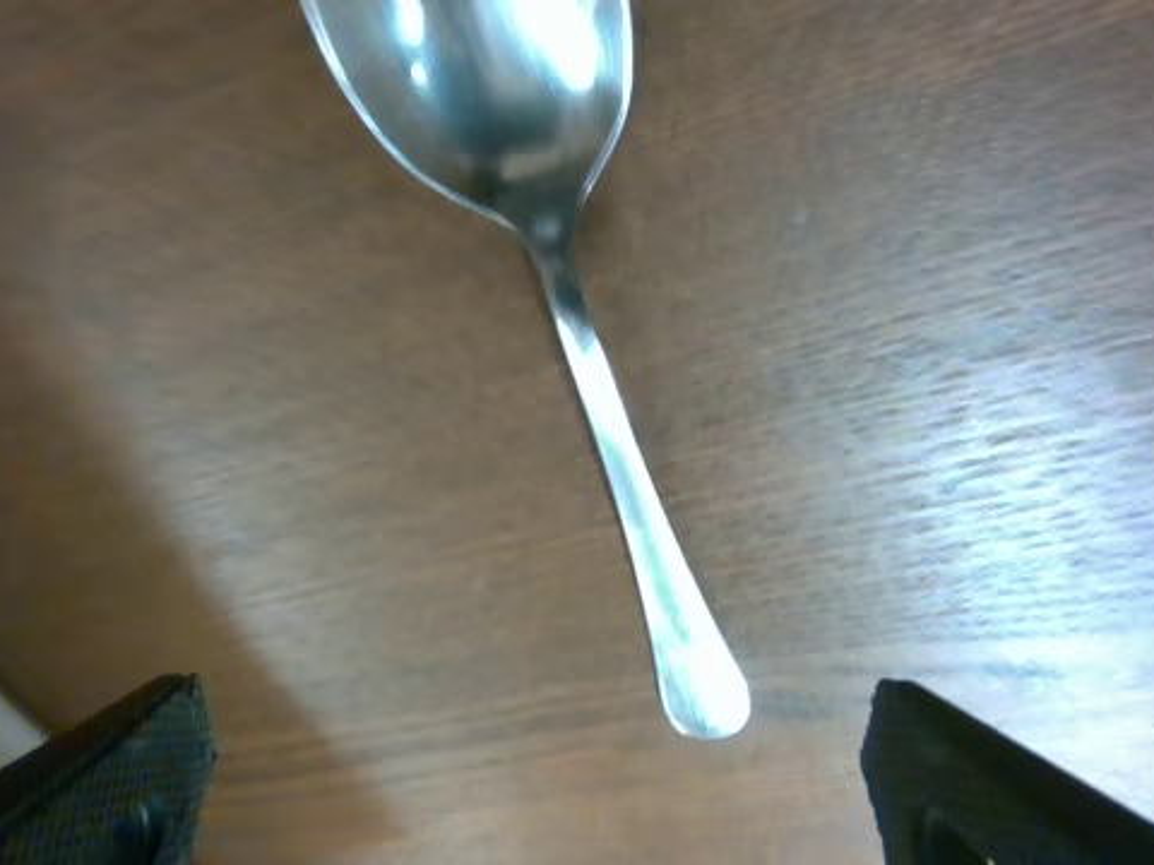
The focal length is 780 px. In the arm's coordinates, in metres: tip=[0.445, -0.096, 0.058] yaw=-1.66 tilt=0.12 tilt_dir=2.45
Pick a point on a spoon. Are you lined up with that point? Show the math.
Spoon: at (484, 82)
Going straight down, the gripper lands at: (554, 443)
Error right in the image ≈ -0.011 m
Error up in the image ≈ 0.065 m
Image right, in the arm's axes = (cos(yaw), sin(yaw)) = (cos(-1.66), sin(-1.66)) = (-0.089, -0.996)
Image up, in the arm's axes = (-sin(yaw), cos(yaw)) = (0.996, -0.089)
Move = error right × image right + error up × image up = -0.011 × (-0.089, -0.996) + 0.065 × (0.996, -0.089) = (0.066, 0.005) m
Target = tip + move = (0.445, -0.096) + (0.066, 0.005) = (0.511, -0.091) m
Length of the move = √(0.066² + 0.005²) = 0.066 m
Lined up (within 0.02 m)? 0.066 ≥ 0.02, so no
